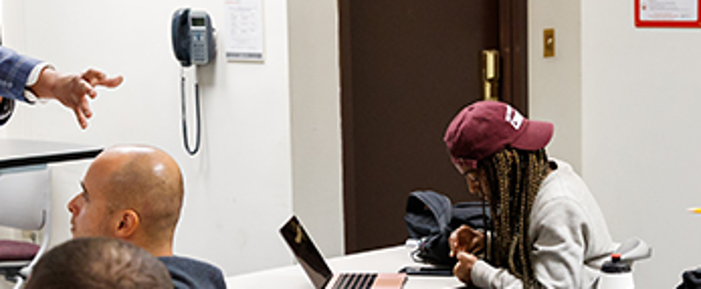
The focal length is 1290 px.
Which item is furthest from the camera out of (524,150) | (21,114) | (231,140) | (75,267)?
(21,114)

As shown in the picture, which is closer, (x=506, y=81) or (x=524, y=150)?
(x=524, y=150)

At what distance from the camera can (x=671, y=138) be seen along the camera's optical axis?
5292 mm

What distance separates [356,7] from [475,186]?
1584 mm

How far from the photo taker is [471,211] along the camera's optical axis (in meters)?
3.75

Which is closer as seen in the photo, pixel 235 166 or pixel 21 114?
pixel 235 166

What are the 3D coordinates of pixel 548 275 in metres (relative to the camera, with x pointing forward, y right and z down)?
(3.19, 0.49, 0.33)

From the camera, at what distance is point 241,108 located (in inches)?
188

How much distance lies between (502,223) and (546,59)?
7.17ft

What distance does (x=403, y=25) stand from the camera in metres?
5.00

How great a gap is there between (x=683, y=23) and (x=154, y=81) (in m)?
2.13

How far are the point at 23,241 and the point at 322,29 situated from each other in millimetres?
1835

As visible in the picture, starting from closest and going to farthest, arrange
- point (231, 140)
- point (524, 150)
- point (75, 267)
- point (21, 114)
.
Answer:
1. point (75, 267)
2. point (524, 150)
3. point (231, 140)
4. point (21, 114)

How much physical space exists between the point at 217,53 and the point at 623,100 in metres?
1.75

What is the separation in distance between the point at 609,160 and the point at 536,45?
2.01 ft

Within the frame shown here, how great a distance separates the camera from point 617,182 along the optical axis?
5487mm

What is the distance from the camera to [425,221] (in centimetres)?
392

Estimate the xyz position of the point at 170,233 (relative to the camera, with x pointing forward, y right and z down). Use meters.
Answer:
(2.51, -0.35, 0.17)

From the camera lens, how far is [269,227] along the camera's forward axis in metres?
4.73

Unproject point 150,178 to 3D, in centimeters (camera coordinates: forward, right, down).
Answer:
(248, -38, 7)

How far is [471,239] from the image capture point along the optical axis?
3521 millimetres

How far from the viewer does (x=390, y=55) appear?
4.98 metres

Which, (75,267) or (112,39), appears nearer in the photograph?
(75,267)
